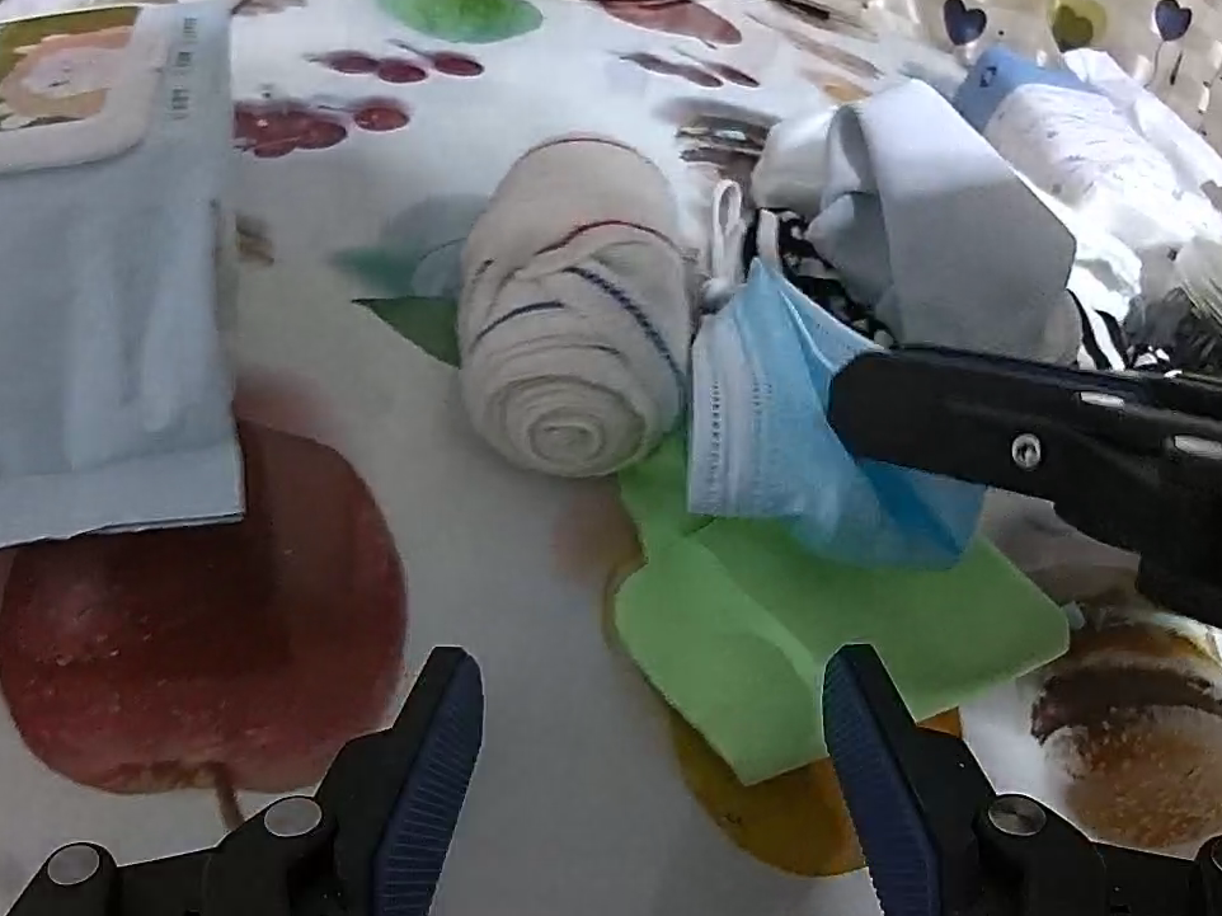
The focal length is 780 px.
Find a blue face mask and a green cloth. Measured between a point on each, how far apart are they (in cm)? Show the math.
Blue face mask: pixel (766, 357), depth ≈ 14.1 cm
Green cloth: pixel (731, 615), depth ≈ 14.6 cm
Difference across the image ≈ 4.8 cm
Depth difference = 14.6 − 14.1 = 0.5 cm
Distance = √(difference across the image² + depth difference²) = √(4.8² + 0.5²) = 4.8 cm
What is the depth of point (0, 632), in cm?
10.6
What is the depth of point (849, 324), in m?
0.192
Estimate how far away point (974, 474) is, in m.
0.107
